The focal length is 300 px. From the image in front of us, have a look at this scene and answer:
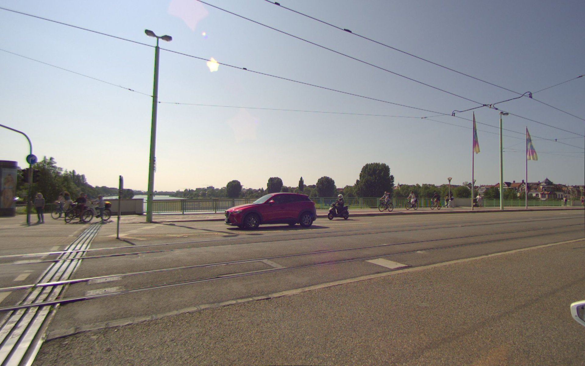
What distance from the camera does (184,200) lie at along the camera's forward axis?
22.4 m

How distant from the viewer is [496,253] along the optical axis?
23.1 ft

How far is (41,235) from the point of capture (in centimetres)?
963

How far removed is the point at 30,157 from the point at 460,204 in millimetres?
38576

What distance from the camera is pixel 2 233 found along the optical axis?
10267 millimetres

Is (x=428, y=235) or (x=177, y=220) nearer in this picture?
(x=428, y=235)

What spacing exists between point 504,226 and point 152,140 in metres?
18.3

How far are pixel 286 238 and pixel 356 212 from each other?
1432cm

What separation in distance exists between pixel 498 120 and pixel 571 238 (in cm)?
3054

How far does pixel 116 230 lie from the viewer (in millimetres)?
11256

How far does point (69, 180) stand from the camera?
4425 centimetres

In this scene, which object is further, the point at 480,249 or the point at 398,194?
the point at 398,194

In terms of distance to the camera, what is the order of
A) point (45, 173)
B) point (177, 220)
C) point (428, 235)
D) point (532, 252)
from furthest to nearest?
point (45, 173) > point (177, 220) > point (428, 235) > point (532, 252)

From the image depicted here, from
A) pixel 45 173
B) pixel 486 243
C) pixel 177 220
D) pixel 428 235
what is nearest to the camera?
pixel 486 243

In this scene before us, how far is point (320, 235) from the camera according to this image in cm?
955

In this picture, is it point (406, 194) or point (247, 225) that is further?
point (406, 194)

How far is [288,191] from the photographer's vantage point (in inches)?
531

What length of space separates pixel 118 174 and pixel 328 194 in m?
20.1

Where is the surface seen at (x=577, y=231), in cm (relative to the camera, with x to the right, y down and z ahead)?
(1034, 163, 1097)

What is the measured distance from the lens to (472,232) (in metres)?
10.5

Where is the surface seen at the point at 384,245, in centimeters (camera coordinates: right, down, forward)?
(235, 151, 791)

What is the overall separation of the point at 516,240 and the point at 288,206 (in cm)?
809

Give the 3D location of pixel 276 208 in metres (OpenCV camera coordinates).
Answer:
(-0.79, 0.94, 12.90)
